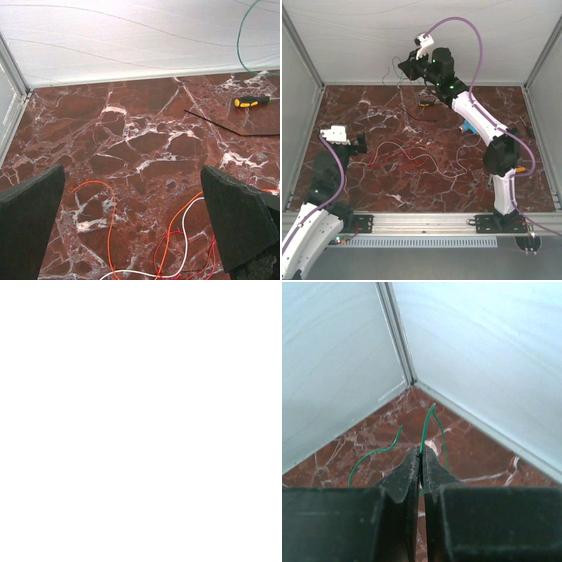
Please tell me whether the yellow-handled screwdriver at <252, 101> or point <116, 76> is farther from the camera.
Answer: Point <116, 76>.
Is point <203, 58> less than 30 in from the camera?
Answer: yes
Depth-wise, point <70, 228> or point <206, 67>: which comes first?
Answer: It's point <70, 228>.
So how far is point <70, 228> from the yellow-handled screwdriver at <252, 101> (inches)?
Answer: It's about 18.5 in.
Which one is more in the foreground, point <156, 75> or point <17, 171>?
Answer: point <17, 171>
